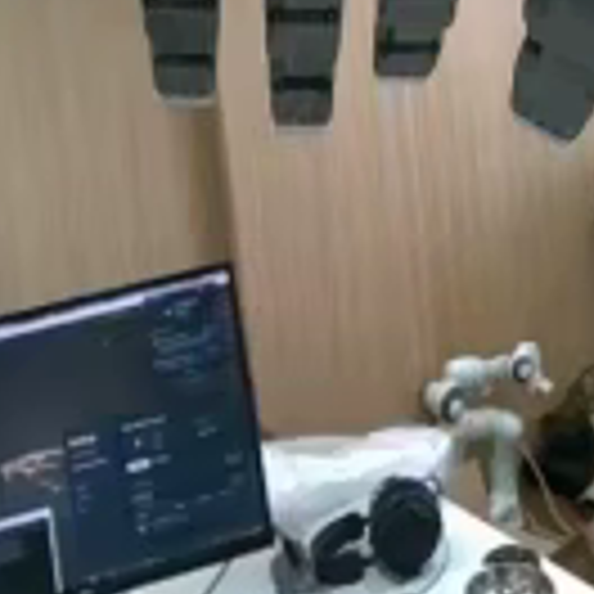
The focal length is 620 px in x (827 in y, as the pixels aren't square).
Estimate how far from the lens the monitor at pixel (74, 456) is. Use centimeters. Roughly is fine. ~86 cm.
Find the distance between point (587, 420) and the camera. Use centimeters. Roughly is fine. ~315 cm.
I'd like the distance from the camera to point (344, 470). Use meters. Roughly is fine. ~1.03 m.
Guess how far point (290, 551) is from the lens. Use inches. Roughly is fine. ~40 in.
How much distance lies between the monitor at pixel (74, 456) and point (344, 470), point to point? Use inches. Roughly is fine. ~17 in.
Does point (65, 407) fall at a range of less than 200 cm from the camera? Yes.
